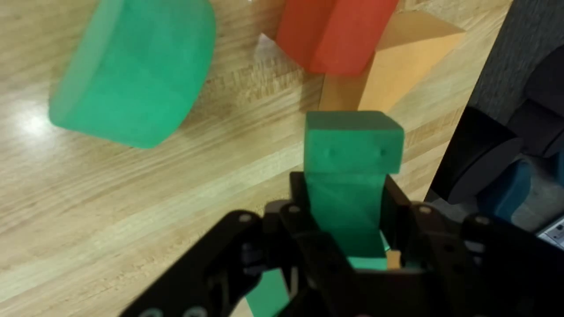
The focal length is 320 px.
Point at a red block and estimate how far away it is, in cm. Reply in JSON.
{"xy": [336, 37], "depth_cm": 15.0}
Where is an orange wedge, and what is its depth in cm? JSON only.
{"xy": [407, 59], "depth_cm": 18.2}
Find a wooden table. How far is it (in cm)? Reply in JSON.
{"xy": [154, 211], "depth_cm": 21.7}
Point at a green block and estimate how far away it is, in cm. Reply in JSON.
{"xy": [352, 151], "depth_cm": 13.6}
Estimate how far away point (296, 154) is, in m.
0.253
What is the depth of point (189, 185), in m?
0.217
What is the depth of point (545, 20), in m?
2.252
